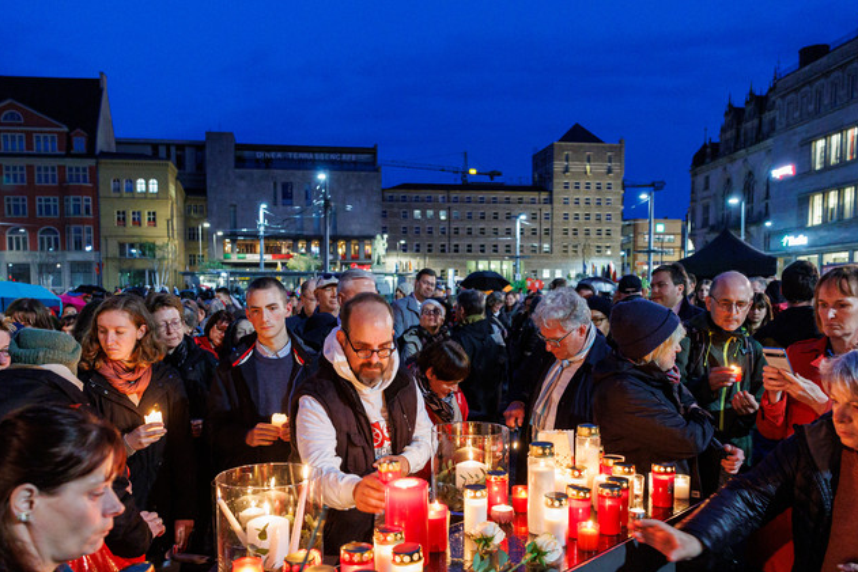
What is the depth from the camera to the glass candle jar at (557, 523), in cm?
274.6
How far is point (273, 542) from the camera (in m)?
2.303
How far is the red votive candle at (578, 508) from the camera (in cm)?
278.1
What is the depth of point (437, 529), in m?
2.600
